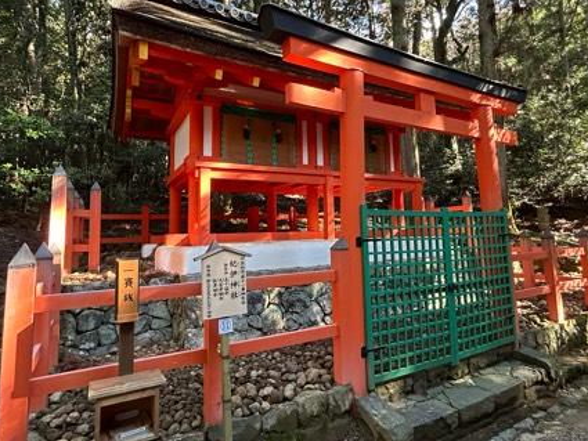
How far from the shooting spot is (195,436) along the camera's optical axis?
2.90 m

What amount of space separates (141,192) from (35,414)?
11.2m

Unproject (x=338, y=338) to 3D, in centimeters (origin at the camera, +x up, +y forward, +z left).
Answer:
(-107, 373, -41)

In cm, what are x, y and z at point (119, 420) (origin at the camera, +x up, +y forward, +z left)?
(-123, 257, 107)

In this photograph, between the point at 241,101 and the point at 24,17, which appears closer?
the point at 241,101

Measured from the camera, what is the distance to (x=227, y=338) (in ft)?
9.45

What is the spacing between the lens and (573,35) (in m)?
16.7

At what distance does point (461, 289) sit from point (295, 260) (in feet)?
8.14

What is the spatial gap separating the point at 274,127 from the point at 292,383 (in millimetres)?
4200

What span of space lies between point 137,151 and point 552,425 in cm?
1273

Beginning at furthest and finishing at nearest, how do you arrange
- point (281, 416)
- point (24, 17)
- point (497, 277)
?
point (24, 17) > point (497, 277) > point (281, 416)

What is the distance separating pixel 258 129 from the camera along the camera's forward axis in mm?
6425

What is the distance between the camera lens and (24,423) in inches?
97.2

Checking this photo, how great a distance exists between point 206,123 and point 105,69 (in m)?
11.4

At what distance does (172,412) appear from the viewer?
10.8 feet

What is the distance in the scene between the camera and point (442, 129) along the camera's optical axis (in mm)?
4735

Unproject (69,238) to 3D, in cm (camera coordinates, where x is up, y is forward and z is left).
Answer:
(-29, 708, 391)

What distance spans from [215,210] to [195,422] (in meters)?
11.6

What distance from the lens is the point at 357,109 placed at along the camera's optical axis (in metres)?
3.89

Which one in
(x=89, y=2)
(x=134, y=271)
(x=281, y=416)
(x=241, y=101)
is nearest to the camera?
(x=134, y=271)

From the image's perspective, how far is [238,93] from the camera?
6.05 m

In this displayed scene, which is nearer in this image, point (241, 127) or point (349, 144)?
point (349, 144)

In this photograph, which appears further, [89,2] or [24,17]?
[89,2]
